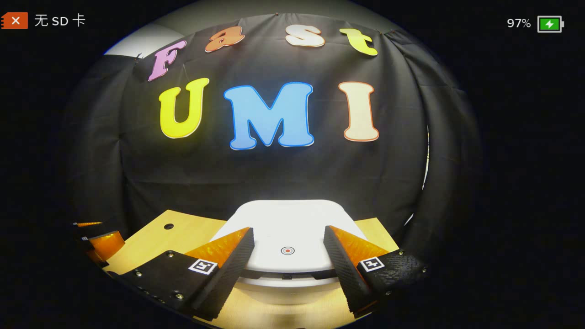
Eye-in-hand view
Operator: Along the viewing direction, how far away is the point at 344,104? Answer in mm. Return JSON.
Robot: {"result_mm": 481}
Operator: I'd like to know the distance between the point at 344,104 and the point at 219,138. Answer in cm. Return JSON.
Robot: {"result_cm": 49.9}
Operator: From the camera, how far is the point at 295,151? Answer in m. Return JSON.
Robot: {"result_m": 0.530}
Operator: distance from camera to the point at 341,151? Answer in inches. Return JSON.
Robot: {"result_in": 21.0}
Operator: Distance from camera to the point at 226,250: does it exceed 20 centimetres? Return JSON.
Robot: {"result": false}
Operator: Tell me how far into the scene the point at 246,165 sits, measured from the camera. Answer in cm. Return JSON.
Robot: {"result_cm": 53.9}
